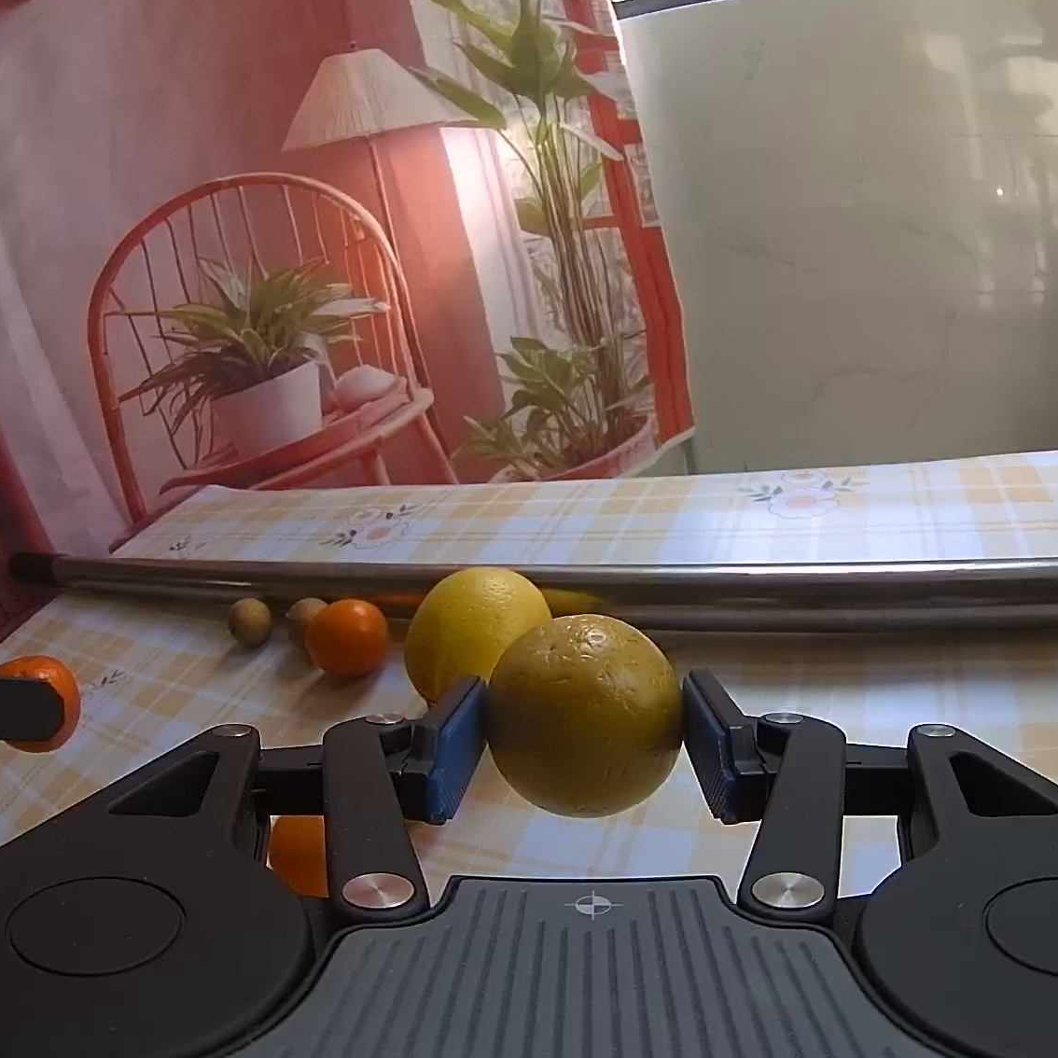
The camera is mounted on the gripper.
est. distance the dull yellow-green citrus fruit at (582,698) to the steel tube at (842,597) ... 16 centimetres
nearest pick (the steel tube, the dull yellow-green citrus fruit at (582,698)) ... the dull yellow-green citrus fruit
the dull yellow-green citrus fruit at (582,698) span across ... 4 centimetres
